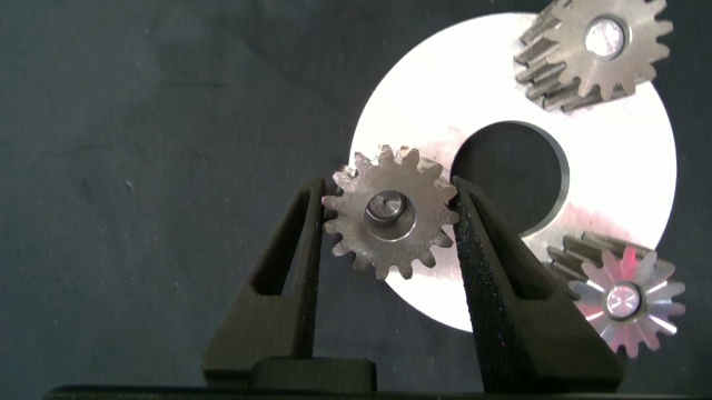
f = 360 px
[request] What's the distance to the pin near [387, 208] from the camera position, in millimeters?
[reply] It's about 124 mm away.
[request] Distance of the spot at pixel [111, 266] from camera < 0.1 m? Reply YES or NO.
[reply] NO.
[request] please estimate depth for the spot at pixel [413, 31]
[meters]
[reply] I'd estimate 0.16 m.
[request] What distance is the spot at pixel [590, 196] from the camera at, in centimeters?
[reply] Depth: 16 cm.
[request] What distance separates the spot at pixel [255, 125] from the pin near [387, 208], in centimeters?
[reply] Around 8 cm.
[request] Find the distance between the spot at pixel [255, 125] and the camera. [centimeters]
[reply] It's about 17 cm away.
